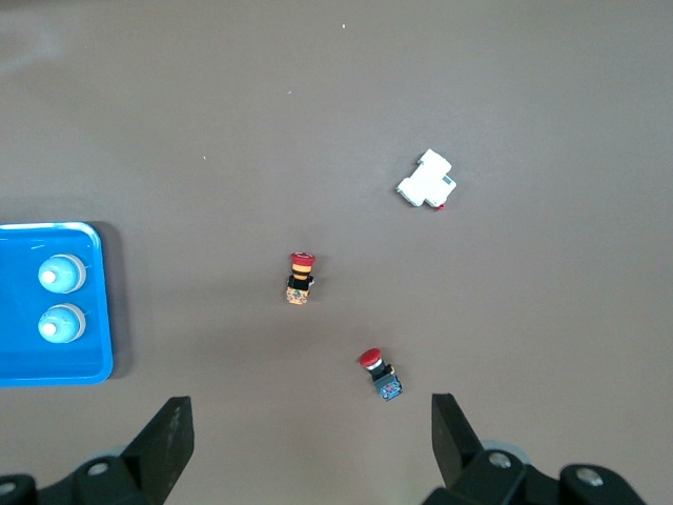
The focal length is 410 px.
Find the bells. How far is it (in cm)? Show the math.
Location: (60, 273)
Endpoints: (47, 258), (77, 289)
Apparent size = √((77 − 47)² + (289 − 258)²) = 43 px
Physical size ≈ 6.4 cm
Distance = focal length × physical size / apparent size = 410 × 6.4 / 43 = 61.0 cm
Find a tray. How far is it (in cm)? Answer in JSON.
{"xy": [20, 367], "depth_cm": 68.2}
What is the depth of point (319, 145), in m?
0.635
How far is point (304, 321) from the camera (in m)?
0.666
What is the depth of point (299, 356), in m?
0.672
